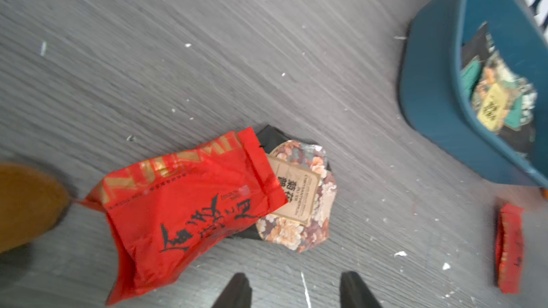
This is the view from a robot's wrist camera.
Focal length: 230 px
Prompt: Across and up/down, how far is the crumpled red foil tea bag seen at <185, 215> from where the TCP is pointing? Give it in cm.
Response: Left 5.2 cm and up 1.3 cm.

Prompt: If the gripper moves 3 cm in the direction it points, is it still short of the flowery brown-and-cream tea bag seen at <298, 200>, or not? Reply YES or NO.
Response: YES.

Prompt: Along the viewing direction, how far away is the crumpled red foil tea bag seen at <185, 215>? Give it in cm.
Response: 11.4 cm.

